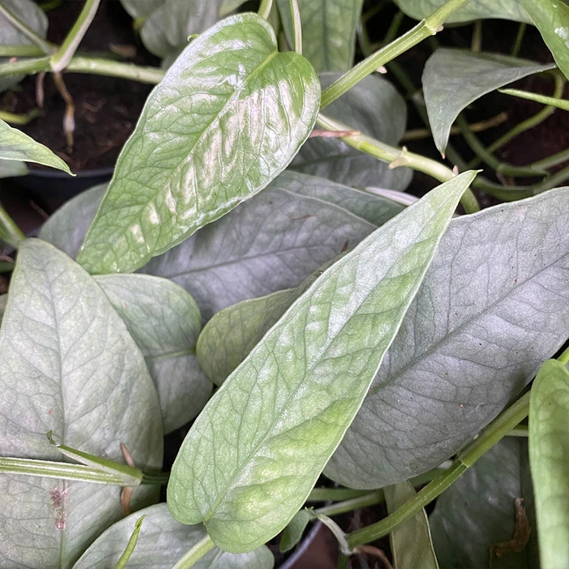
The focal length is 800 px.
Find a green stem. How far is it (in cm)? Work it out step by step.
Location: (447, 476)
Opposite edges: (351, 548), (529, 401)
Size in the image = √((529 − 351)² + (548 − 401)²) = 231 px
Actual size ≈ 6.0 cm
Distance from the camera = focal length × actual size / size in the image = 800 × 6.0 / 231 = 20.8 cm
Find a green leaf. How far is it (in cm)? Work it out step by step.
Location: (304, 385)
Opposite edges: (206, 525), (467, 172)
Size in the image = √((467 − 206)² + (525 − 172)²) = 439 px
Actual size ≈ 9.6 cm
Distance from the camera = focal length × actual size / size in the image = 800 × 9.6 / 439 = 17.5 cm
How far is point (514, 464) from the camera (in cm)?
23.2
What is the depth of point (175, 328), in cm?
24.3
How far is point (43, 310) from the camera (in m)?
0.21
